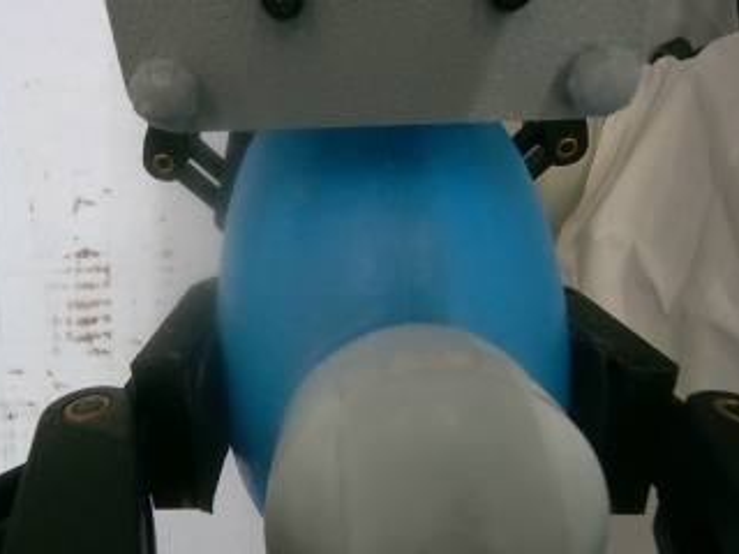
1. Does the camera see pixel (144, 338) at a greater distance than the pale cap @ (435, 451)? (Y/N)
Y
